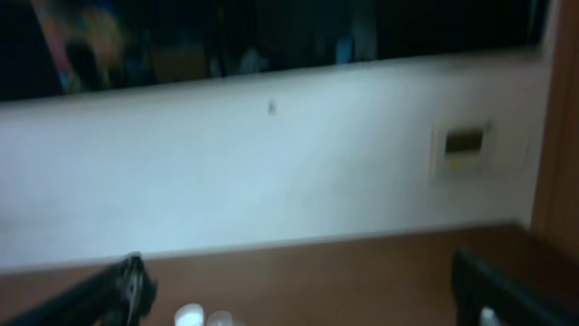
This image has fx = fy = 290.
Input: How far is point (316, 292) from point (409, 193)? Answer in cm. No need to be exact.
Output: 32 centimetres
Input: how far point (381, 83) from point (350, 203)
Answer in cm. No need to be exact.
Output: 28 centimetres
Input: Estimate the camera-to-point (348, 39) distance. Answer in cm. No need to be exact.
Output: 57 centimetres
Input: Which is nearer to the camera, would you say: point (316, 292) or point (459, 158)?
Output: point (316, 292)
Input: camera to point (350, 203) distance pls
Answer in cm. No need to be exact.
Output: 69 centimetres
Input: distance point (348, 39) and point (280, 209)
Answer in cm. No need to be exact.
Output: 40 centimetres
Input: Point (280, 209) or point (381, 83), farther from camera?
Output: point (280, 209)
